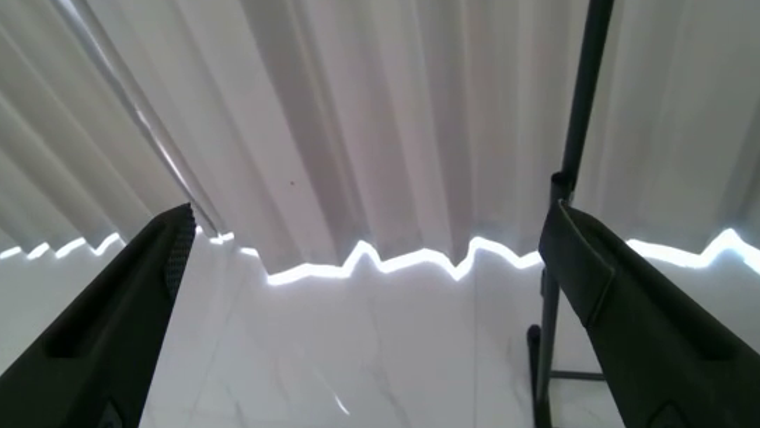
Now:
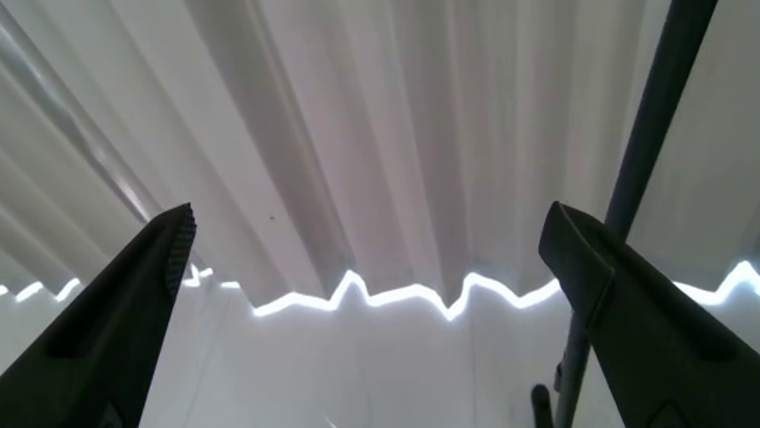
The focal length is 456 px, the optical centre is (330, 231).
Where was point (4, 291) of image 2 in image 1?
[46, 248]
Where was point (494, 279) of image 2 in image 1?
[497, 242]
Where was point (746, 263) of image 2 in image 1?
[731, 230]
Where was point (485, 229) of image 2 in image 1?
[491, 189]
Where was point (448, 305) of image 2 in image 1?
[455, 264]
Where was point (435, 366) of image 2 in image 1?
[442, 313]
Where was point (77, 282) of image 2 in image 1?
[117, 237]
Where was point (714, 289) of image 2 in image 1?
[699, 252]
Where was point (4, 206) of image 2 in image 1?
[55, 164]
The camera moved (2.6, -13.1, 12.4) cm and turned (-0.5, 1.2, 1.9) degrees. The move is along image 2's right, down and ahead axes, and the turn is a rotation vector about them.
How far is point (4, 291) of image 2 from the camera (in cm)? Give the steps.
Same point in image 1: (46, 248)
Lens distortion: small
Without the rotation = (46, 248) rotated by (0.5, -1.2, -1.9) degrees = (33, 254)
Disparity in y = 254 - 291 = -37 px
Pixels from centre = 254 - 231 = 23 px
Depth = (focal length * move down - pixels from centre * move ahead) / disparity = (456 * (-13.1) - 23 * 12.4) / (-37) = (-5973.6 - 285.2) / (-37) = -6258.8 / (-37) = 169.2 cm
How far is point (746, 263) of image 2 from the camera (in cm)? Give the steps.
Same point in image 1: (731, 230)
Lens distortion: too large to triangulate
Depth by eye: about 104.3 cm
